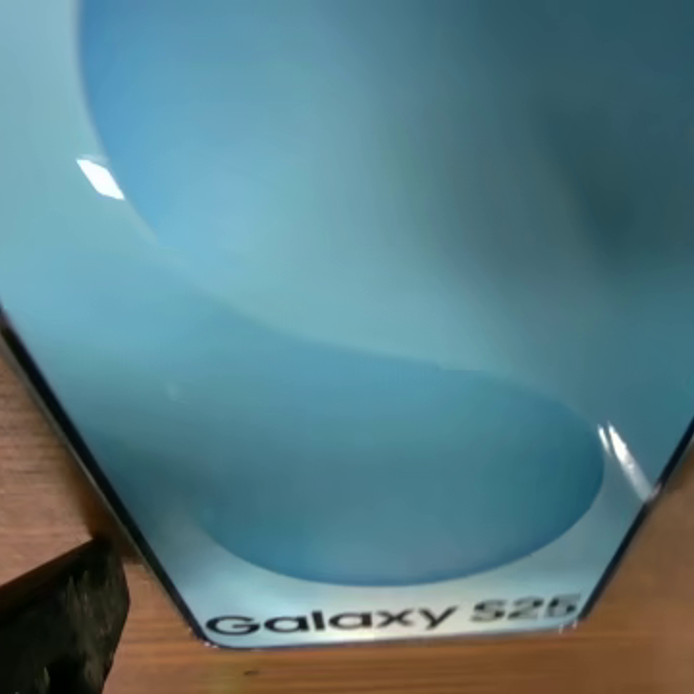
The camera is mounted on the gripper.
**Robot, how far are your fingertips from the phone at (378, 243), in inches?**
Around 2.3 in, I'd say.

